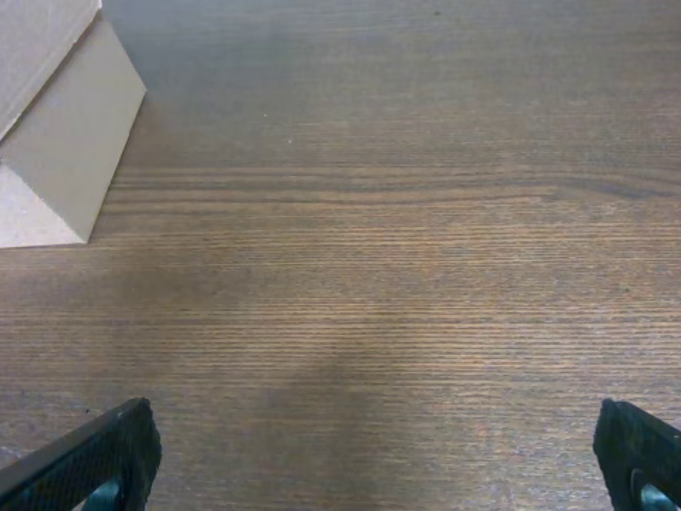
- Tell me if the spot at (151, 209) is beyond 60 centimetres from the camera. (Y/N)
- N
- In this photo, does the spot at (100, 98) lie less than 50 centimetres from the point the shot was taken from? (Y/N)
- Y
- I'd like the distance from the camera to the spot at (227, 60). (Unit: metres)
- 0.357 metres
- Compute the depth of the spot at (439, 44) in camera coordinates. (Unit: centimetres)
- 33.7 centimetres
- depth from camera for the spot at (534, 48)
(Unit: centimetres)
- 32.2 centimetres
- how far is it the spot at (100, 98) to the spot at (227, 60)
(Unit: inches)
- 4.2 inches
